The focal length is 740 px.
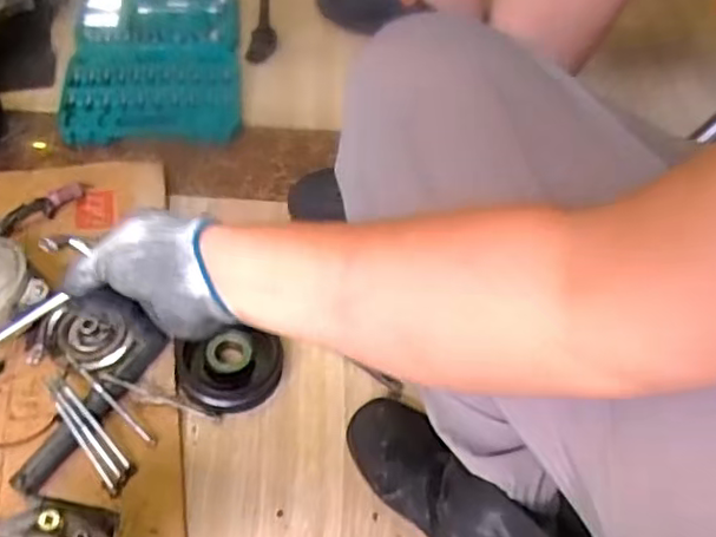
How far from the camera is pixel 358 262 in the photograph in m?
0.433

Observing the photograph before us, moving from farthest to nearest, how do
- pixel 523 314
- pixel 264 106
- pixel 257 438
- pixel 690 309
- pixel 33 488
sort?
1. pixel 264 106
2. pixel 257 438
3. pixel 33 488
4. pixel 523 314
5. pixel 690 309

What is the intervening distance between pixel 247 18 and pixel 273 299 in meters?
0.892

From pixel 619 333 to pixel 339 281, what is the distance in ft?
0.509

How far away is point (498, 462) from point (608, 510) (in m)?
0.203

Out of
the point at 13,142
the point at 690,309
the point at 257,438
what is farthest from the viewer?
the point at 13,142

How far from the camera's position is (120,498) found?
0.687 metres

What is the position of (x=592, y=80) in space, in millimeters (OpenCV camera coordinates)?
(356, -287, 1187)

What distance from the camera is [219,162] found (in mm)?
1031

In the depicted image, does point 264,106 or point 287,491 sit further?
point 264,106

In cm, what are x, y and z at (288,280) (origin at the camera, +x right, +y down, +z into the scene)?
(-4.3, 0.7, 44.9)

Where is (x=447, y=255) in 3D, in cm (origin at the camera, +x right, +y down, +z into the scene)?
(4.8, -0.7, 41.2)

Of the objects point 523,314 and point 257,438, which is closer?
point 523,314

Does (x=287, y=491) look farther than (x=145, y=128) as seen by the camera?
No

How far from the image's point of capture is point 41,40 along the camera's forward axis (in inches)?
42.93

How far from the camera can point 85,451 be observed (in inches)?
27.45

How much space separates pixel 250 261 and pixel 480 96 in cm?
17.4

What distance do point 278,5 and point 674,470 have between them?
1117 mm

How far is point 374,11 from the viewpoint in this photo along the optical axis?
3.979 ft

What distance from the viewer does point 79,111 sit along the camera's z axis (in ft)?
3.339

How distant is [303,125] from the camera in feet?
3.693

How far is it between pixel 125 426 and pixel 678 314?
556 millimetres

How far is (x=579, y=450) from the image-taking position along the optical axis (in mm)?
400
